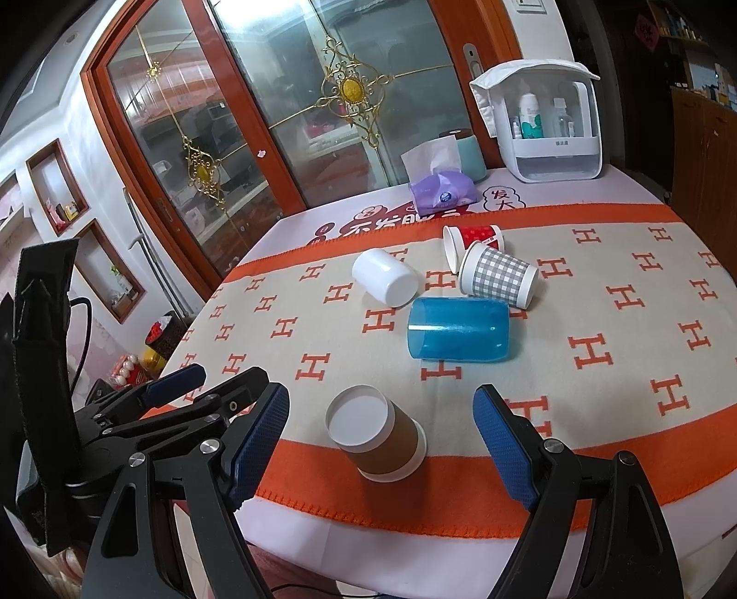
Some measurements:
the blue plastic cup at (454, 329), width
2.7 inches.

How long do you think the blue plastic cup at (454, 329) is?
4.1 inches.

Where along the depth axis is the red paper cup at (456, 237), counting from the camera?
14.7 inches.

Taking depth into account, what's the distance between the grey checked paper cup at (489, 273) and the white cup at (385, 277)?
5.6 inches.

Find the depth of the brown paper cup at (385, 443).
7.8 inches.

